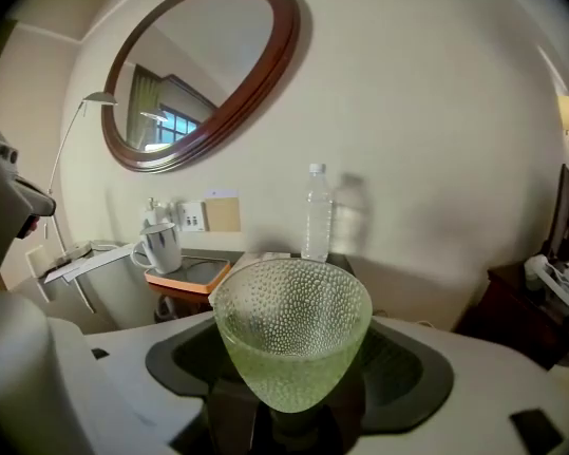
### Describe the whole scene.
A pale green, bumpy-textured cup is in front of the camera, with dark gripper parts around it, above a white surface. Behind it are a clear bottle, a mug and an orange-edged tray against a plain pale wall. An oval mirror in a brown frame hangs on the wall, with a thin lamp to its left.

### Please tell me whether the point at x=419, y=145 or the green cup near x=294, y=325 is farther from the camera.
the point at x=419, y=145

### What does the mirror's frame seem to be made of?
Dark, polished wood

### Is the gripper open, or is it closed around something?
It looks closed around the cup

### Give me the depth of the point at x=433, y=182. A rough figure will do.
13 in

